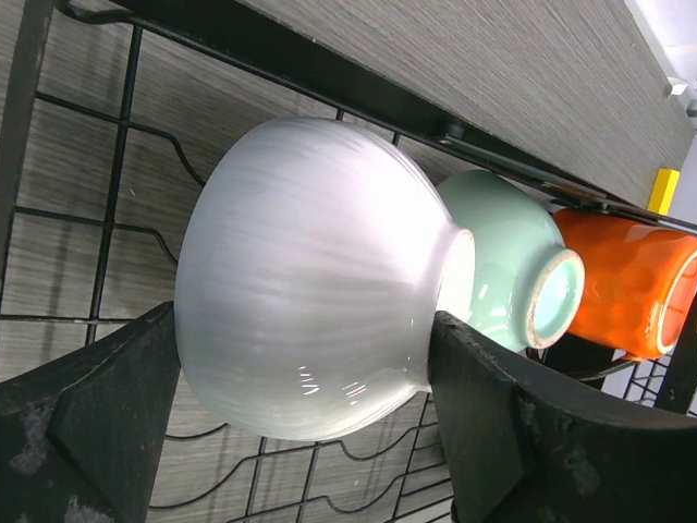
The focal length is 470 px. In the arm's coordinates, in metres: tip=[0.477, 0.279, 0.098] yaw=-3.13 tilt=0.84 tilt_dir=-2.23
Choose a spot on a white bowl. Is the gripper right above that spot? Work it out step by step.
White bowl: at (316, 272)
Where the gripper would land: (302, 316)
Error right in the picture ≈ -0.007 m, after correcting for the viewing angle (in raw pixels, the point is right of the landing spot)
Error up in the picture ≈ 0.020 m
Picture right, in the arm's axes = (cos(yaw), sin(yaw)) = (cos(-3.13), sin(-3.13)) = (-1.000, -0.012)
Picture up, in the arm's axes = (-sin(yaw), cos(yaw)) = (0.012, -1.000)
Move = error right × picture right + error up × picture up = -0.007 × (-1.000, -0.012) + 0.020 × (0.012, -1.000) = (0.007, -0.020) m
Goal = tip + move = (0.477, 0.279) + (0.007, -0.020) = (0.484, 0.259) m
Length of the move = √(0.007² + (-0.020)²) = 0.021 m
Lined up (within 0.02 m)? 0.021 ≥ 0.02, so no
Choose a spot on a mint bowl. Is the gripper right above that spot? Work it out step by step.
Mint bowl: at (506, 262)
Where the gripper would land: (302, 316)
Error right in the picture ≈ 0.126 m
Error up in the picture ≈ -0.002 m
Picture right, in the arm's axes = (cos(yaw), sin(yaw)) = (cos(-3.13), sin(-3.13)) = (-1.000, -0.012)
Picture up, in the arm's axes = (-sin(yaw), cos(yaw)) = (0.012, -1.000)
Move = error right × picture right + error up × picture up = 0.126 × (-1.000, -0.012) + (-0.002) × (0.012, -1.000) = (-0.126, 0.000) m
Goal = tip + move = (0.477, 0.279) + (-0.126, 0.000) = (0.351, 0.279) m
Length of the move = √((-0.126)² + 0.000²) = 0.126 m
Lined up (within 0.02 m)? 0.126 ≥ 0.02, so no
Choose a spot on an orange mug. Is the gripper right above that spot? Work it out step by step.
Orange mug: at (626, 289)
Where the gripper would land: (302, 316)
Error right in the picture ≈ 0.234 m
Error up in the picture ≈ -0.033 m, after correcting for the viewing angle (in raw pixels, the point is above the landing spot)
Picture right, in the arm's axes = (cos(yaw), sin(yaw)) = (cos(-3.13), sin(-3.13)) = (-1.000, -0.012)
Picture up, in the arm's axes = (-sin(yaw), cos(yaw)) = (0.012, -1.000)
Move = error right × picture right + error up × picture up = 0.234 × (-1.000, -0.012) + (-0.033) × (0.012, -1.000) = (-0.234, 0.030) m
Goal = tip + move = (0.477, 0.279) + (-0.234, 0.030) = (0.243, 0.309) m
Length of the move = √((-0.234)² + 0.030²) = 0.236 m
Lined up (within 0.02 m)? 0.236 ≥ 0.02, so no
